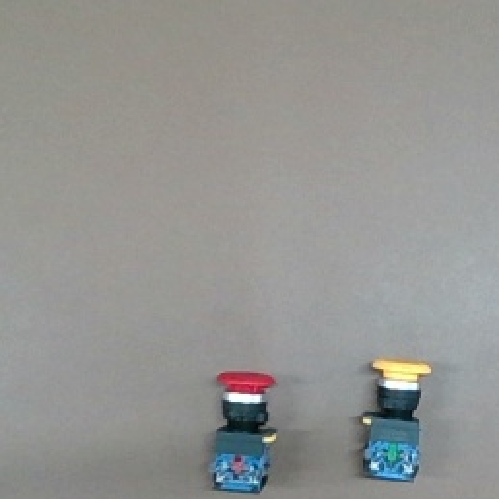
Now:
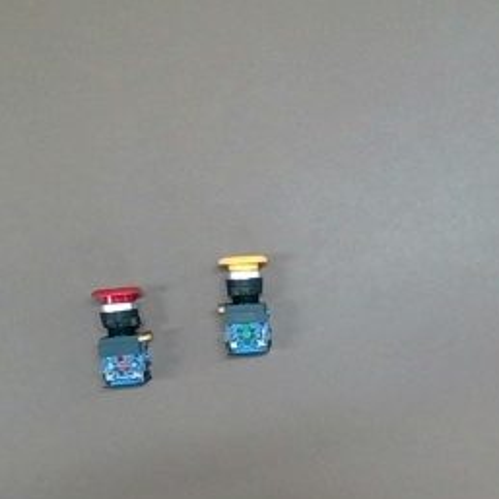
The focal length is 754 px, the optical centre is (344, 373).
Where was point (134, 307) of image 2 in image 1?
[264, 400]
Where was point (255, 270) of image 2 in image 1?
[414, 382]
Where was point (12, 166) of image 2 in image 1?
[153, 212]
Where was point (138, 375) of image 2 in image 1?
[255, 482]
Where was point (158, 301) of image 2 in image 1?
[291, 396]
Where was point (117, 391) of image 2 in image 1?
[226, 494]
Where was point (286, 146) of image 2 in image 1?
[473, 240]
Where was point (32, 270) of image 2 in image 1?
[152, 335]
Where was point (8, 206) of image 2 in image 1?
[139, 258]
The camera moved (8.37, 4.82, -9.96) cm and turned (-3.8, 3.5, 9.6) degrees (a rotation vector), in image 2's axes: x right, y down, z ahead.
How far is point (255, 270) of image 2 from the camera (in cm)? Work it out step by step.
Same point in image 1: (414, 382)
Lens distortion: small
Without the rotation = (414, 382) rotated by (3.8, -3.5, -9.6) degrees = (364, 324)
Parallax in x = 364 - 255 = 109 px
Pixels from centre = 364 - 344 = 20 px
Depth = (focal length · move right - pixels from centre · move ahead) / parallax = (754 · 8.37 - 20 · (-9.96)) / 109 = (6310.98 - (-199.2)) / 109 = 6510.18 / 109 = 59.7 cm
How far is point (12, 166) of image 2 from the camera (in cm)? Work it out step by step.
Same point in image 1: (153, 212)
Lens distortion: small
Without the rotation = (153, 212) rotated by (3.8, -3.5, -9.6) degrees = (71, 195)
Parallax in x = 71 - 12 = 59 px
Pixels from centre = 71 - 344 = -273 px
Depth = (focal length · move right - pixels from centre · move ahead) / parallax = (754 · 8.37 - (-273) · (-9.96)) / 59 = (6310.98 - 2719.08) / 59 = 3591.9 / 59 = 60.9 cm
